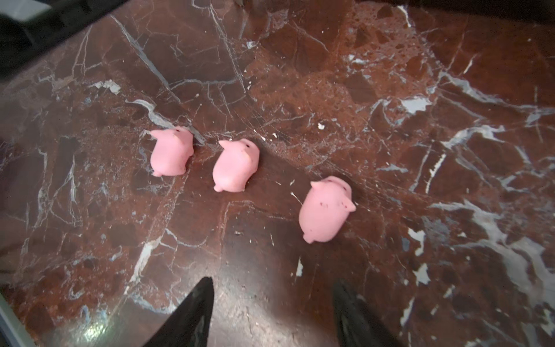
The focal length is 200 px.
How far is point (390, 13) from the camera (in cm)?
19.1
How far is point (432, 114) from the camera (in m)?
0.16
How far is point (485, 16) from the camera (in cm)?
17.0
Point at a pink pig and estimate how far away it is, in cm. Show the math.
Location: (326, 207)
Opposite edges: (299, 216), (352, 202)
Size in the image = sqrt((352 - 299)^2 + (216 - 202)^2) = 55 px
Physical size ≈ 3.7 cm
Distance from the camera = focal length * physical size / size in the image = 200 * 3.7 / 55 = 13.5 cm
